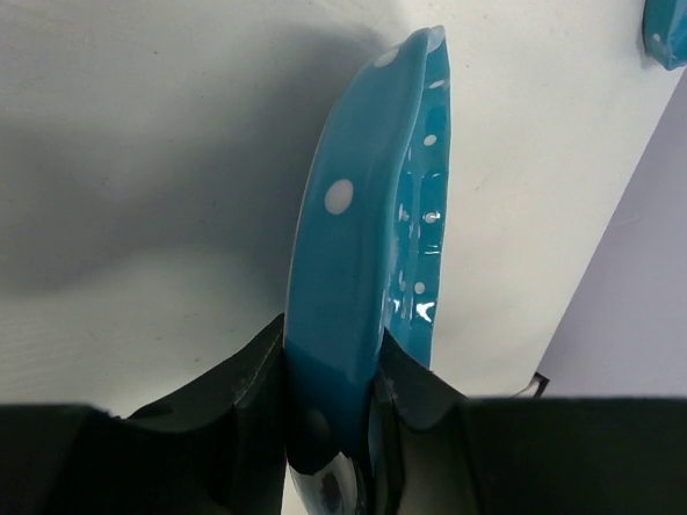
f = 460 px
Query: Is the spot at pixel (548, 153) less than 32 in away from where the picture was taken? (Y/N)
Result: Y
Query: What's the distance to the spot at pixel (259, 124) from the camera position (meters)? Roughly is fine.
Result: 0.17 m
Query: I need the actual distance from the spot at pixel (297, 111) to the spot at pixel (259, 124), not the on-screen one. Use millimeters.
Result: 18 mm
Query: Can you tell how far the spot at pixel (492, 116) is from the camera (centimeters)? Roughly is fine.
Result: 28 cm
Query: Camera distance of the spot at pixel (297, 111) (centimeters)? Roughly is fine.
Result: 18 cm
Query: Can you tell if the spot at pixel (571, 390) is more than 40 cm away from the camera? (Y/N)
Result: Y
